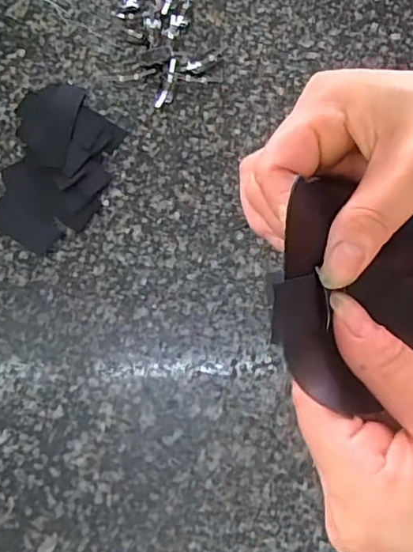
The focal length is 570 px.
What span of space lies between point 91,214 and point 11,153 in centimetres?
7.4

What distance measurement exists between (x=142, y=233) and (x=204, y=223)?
0.132 feet

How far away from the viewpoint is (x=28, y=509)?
36.8cm

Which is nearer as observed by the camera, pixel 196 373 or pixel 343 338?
pixel 343 338

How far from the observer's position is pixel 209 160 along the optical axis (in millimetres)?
374

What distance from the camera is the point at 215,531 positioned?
34.6cm

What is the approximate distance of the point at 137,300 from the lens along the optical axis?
1.218ft

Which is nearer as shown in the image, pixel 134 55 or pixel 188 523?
pixel 188 523

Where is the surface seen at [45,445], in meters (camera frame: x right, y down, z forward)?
(-0.090, 0.094, 0.371)

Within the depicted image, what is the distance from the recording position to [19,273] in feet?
1.272

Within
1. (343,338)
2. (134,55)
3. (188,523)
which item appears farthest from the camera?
(134,55)

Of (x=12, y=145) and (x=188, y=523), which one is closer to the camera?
(x=188, y=523)

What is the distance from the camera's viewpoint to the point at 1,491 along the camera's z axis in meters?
0.372

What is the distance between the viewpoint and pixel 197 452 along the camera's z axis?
35.3 cm

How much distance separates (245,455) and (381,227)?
0.191m

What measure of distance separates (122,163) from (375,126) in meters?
0.218

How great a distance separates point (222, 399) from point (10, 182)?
0.653ft

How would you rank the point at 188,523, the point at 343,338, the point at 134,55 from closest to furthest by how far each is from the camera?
the point at 343,338 < the point at 188,523 < the point at 134,55

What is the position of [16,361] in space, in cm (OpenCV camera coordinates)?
(-11.2, 4.8, 38.1)

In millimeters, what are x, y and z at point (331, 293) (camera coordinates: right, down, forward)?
(46, 5, 207)

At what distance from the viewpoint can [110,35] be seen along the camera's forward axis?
401mm

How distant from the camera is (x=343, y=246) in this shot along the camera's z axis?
0.205m
